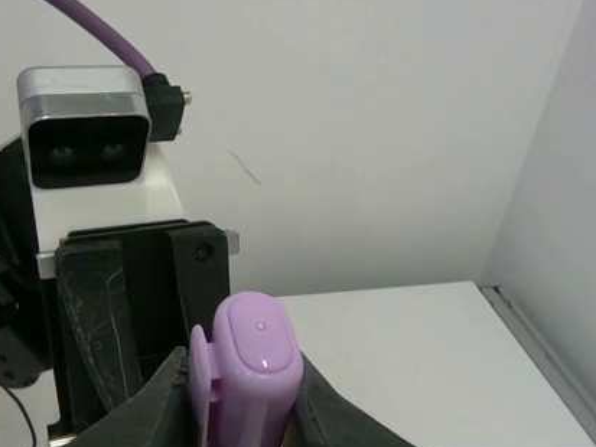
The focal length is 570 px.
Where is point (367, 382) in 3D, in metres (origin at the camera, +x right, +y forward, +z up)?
(0.086, 0.704, -0.199)

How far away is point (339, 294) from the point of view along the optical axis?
850mm

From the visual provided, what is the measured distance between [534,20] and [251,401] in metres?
0.837

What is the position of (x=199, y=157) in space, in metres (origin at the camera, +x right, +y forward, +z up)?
(-0.139, 0.803, 0.092)

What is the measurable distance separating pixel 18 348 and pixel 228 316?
24.4 cm

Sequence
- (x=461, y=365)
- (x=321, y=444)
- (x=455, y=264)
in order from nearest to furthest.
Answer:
(x=321, y=444)
(x=461, y=365)
(x=455, y=264)

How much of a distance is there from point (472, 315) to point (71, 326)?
73.5 cm

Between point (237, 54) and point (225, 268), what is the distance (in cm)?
57.6

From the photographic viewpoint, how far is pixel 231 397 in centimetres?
9.8

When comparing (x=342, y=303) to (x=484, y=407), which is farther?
(x=342, y=303)

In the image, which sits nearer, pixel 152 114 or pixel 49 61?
pixel 152 114

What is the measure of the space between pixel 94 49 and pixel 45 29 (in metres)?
0.059

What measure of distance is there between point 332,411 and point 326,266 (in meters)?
0.863

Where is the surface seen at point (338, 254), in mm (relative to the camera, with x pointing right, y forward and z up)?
(65, 951, -53)

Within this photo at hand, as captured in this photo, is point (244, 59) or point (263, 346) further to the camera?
point (244, 59)

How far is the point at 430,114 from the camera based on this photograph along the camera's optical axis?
0.850 meters

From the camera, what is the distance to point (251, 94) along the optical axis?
30.42 inches

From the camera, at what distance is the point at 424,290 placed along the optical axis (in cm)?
87.3

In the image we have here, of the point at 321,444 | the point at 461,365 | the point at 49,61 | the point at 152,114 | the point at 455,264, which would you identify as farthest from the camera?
the point at 455,264

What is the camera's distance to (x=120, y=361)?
0.185 metres

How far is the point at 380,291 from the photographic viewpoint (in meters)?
0.865

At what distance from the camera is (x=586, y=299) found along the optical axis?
796mm

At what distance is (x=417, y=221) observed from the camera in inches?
37.49
